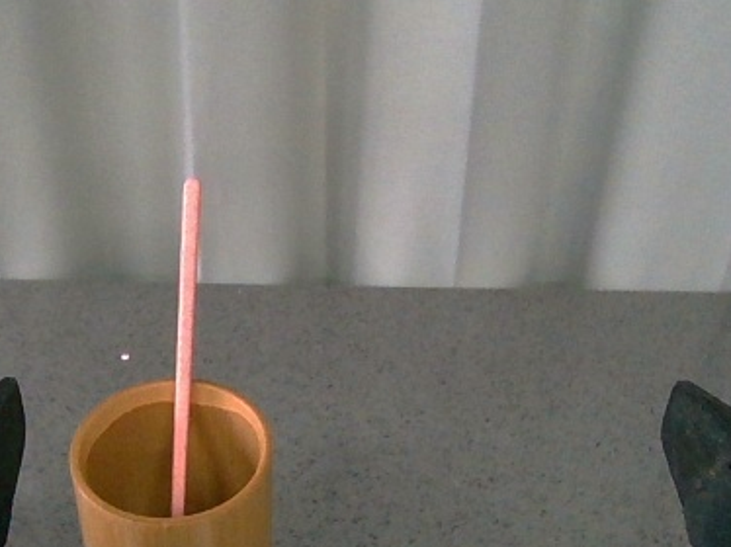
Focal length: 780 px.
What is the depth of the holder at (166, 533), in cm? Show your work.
Physical span ~ 7.5 cm
Endpoints: (81, 533), (270, 533)
Span in the image = 270 - 81 = 189 px
Depth = focal length * physical span / span in the image = 780 * 7.5 / 189 = 31.0 cm
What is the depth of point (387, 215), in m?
0.618
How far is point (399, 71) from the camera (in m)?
0.556
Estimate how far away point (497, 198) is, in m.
0.598
